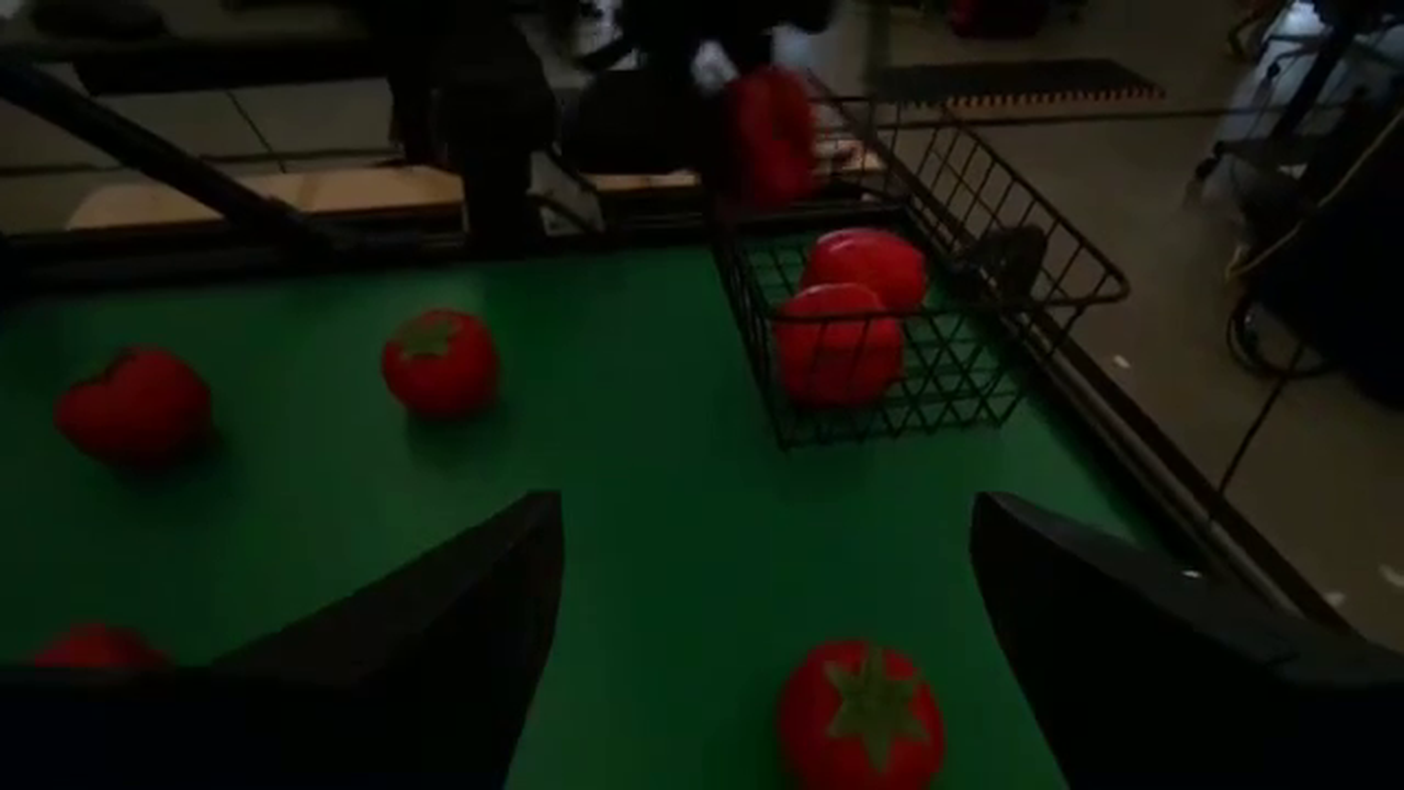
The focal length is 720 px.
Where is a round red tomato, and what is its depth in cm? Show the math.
Position in the image: (134, 415)
Edge pixels: (105, 368), (171, 462)
Size in the image = sqrt((171 - 105)^2 + (462 - 368)^2) = 115 px
True size: about 6.0 cm
Depth = focal length * true size / size in the image = 720 * 6.0 / 115 = 37.6 cm
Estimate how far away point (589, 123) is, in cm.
31.4
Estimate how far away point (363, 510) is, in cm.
41.0
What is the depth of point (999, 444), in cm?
47.8
